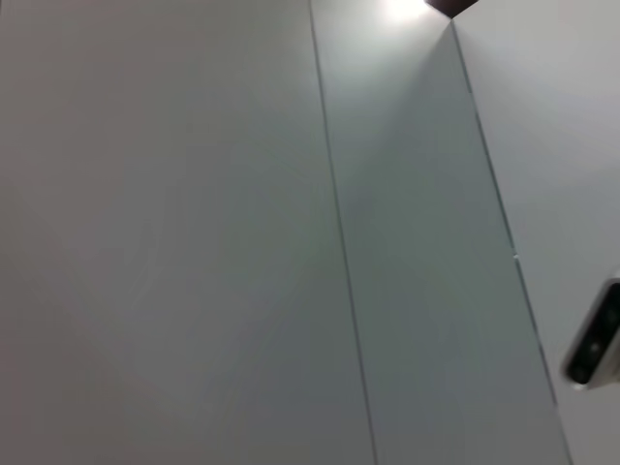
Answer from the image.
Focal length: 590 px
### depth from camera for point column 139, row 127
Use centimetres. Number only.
56.2

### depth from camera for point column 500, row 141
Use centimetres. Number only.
102.2

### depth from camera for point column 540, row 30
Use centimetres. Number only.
100.2

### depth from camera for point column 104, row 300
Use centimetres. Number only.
48.0

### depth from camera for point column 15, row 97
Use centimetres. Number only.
49.4

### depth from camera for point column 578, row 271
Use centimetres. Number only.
88.1

